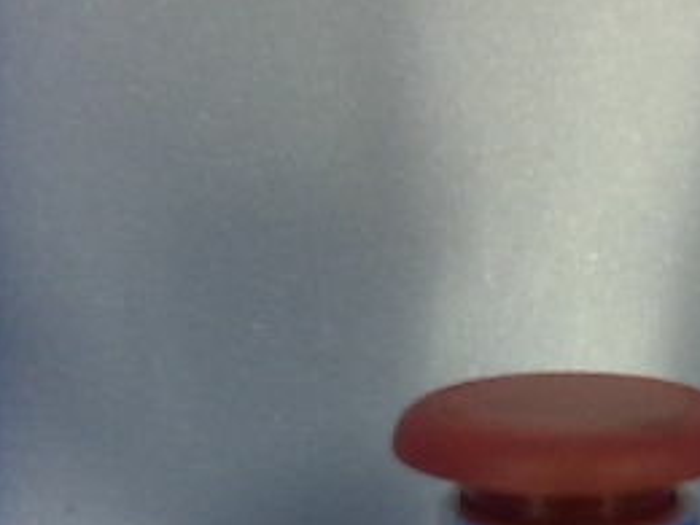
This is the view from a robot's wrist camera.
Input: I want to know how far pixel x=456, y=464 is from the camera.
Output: 14.2cm, roughly.
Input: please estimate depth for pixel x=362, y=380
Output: Somewhere near 18.4cm.
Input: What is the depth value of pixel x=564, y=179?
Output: Approximately 17.7cm.
